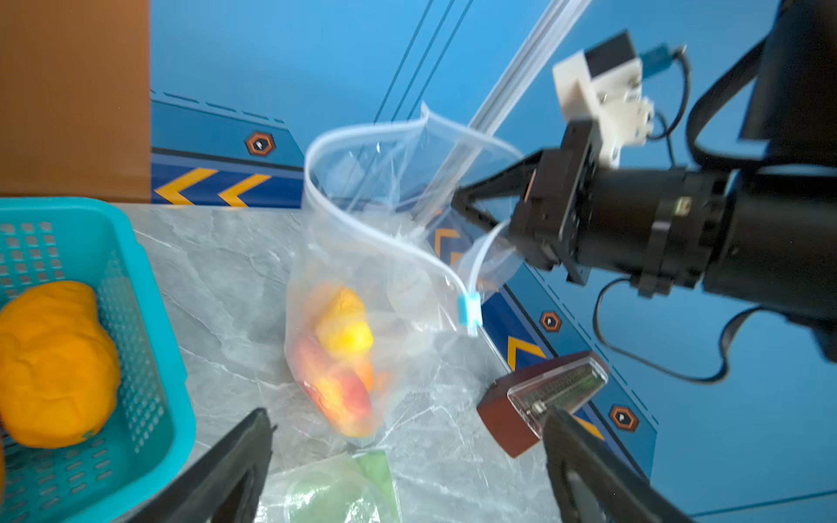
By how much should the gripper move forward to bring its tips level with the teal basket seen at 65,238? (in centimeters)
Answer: Still 19.7 cm.
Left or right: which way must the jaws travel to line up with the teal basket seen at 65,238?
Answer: Left.
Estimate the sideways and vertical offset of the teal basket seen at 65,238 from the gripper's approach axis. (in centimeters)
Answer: You'd move 33.1 cm to the left and 2.5 cm down.
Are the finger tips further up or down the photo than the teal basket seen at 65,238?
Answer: In the photo, the finger tips appear further down.
